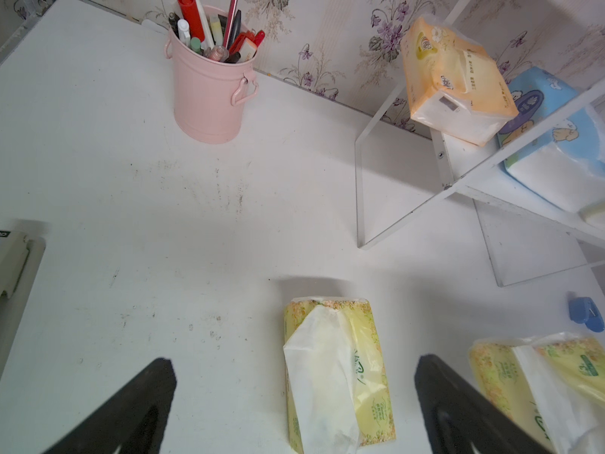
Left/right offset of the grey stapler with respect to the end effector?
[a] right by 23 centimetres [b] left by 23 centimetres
b
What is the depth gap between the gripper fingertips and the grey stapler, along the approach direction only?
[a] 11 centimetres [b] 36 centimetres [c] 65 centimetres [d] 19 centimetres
a
